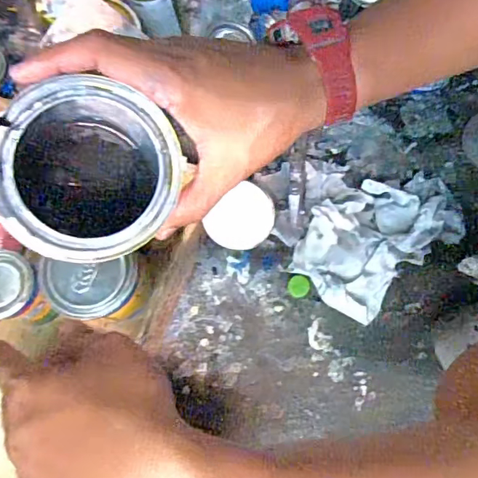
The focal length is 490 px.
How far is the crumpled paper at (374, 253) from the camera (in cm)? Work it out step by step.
Edge pixels: (295, 242), (458, 242)
Actual size ≈ 21.9 cm
Size in the image = 458 - 295 = 163 px
Depth = focal length · actual size / size in the image = 490 · 21.9 / 163 = 65.8 cm
